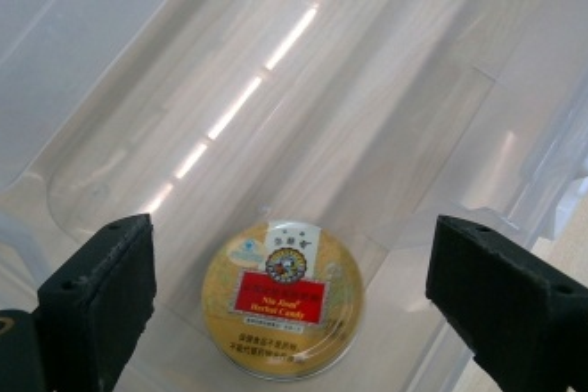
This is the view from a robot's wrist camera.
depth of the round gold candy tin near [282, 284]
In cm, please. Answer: 17.9
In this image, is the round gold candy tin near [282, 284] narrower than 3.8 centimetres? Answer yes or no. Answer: no
